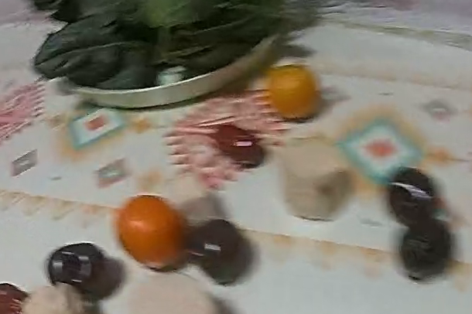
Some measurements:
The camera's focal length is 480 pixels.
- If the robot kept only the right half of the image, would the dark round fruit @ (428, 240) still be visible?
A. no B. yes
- B
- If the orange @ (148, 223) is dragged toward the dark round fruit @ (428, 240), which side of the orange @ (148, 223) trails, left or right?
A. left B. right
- A
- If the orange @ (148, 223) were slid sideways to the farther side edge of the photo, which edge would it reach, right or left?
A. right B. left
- A
